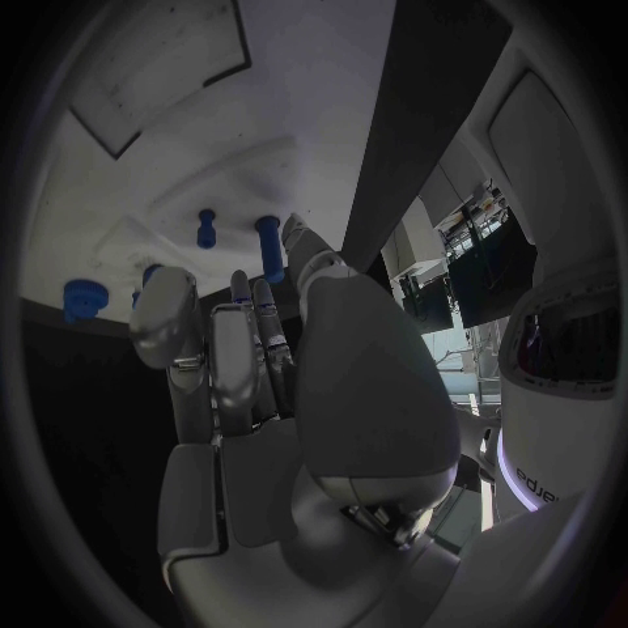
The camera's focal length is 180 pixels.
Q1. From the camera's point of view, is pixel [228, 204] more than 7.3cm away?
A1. yes

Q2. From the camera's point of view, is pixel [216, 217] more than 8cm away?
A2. yes

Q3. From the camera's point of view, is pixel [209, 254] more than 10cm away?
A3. yes

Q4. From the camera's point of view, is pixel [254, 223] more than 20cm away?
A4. no

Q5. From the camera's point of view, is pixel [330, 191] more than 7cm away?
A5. yes

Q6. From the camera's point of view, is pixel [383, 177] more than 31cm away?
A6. no

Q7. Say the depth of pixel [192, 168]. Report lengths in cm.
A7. 7.7cm

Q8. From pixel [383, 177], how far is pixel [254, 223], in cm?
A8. 12.1cm

